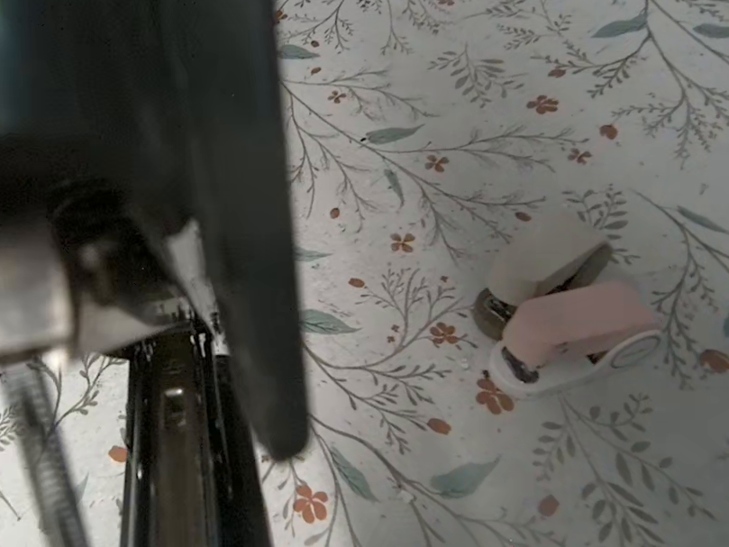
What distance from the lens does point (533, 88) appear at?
1.421 feet

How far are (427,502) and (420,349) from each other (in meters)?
0.071

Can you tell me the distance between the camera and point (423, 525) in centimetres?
26.3

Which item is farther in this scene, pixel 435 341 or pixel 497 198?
pixel 497 198

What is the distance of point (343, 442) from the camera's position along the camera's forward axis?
0.282 m

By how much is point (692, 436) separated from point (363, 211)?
17.8 cm

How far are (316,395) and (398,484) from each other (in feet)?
0.172

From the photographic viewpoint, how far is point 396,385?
30.1cm

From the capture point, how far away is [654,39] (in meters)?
0.463

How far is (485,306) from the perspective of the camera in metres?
0.319

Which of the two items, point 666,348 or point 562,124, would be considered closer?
point 666,348

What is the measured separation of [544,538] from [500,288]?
0.097 meters

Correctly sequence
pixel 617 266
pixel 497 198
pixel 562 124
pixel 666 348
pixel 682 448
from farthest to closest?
pixel 562 124 → pixel 497 198 → pixel 617 266 → pixel 666 348 → pixel 682 448

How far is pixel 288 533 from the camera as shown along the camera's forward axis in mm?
255

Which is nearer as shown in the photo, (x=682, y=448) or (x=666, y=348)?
(x=682, y=448)

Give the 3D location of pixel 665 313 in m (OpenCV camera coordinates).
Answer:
(0.131, 0.018, 0.335)

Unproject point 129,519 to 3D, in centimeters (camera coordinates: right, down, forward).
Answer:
(-3.6, 3.6, 8.6)

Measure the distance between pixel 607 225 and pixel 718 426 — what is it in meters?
0.108

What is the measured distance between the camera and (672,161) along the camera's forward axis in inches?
15.57

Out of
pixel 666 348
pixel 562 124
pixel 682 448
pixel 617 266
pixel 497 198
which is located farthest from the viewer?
pixel 562 124

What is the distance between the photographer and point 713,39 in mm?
461

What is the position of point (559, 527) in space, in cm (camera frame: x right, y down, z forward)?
(7.2, 9.5, 26.8)

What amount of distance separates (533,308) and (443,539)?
3.78 inches
